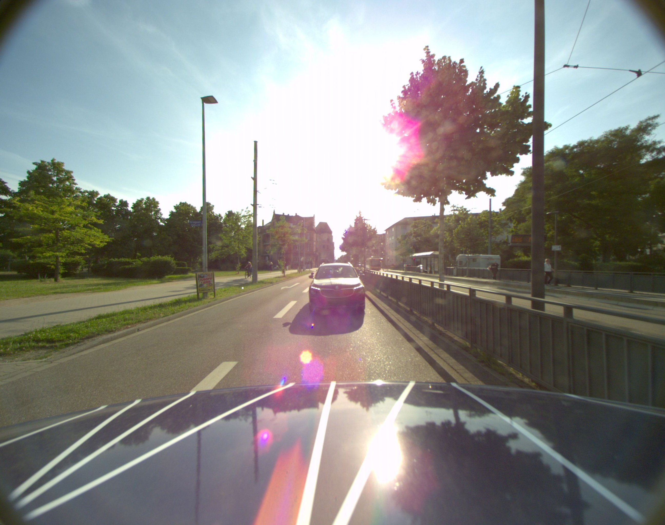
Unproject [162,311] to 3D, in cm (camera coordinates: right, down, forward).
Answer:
(-578, 156, 786)

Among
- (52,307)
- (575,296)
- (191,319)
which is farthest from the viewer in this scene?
(575,296)

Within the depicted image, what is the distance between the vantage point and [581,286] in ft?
42.9

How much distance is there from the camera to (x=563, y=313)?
8.10 m

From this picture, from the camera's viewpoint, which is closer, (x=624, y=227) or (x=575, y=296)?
(x=575, y=296)

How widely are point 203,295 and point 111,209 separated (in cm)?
3420

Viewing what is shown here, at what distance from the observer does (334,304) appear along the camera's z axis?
6.78 metres

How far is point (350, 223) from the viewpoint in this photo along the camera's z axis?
2294cm

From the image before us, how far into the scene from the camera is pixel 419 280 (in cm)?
2397

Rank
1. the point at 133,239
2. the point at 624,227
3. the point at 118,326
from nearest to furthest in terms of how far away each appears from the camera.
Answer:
the point at 118,326 → the point at 624,227 → the point at 133,239

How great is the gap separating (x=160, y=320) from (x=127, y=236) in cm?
3487

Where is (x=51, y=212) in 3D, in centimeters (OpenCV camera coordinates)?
(-2032, -378, 1681)

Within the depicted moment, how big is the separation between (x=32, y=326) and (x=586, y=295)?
19.5 m

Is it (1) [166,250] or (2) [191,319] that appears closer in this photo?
(2) [191,319]

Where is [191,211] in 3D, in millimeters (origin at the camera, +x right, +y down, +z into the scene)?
(-24630, -9197, 40279)

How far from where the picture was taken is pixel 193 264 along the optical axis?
5328cm

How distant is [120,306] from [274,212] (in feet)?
228

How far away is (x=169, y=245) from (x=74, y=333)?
150 ft

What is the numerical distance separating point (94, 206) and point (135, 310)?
39.0 metres

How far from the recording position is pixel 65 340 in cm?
509

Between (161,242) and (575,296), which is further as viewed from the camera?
(161,242)

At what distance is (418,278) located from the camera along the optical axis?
2625 cm

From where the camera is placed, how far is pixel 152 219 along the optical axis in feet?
122
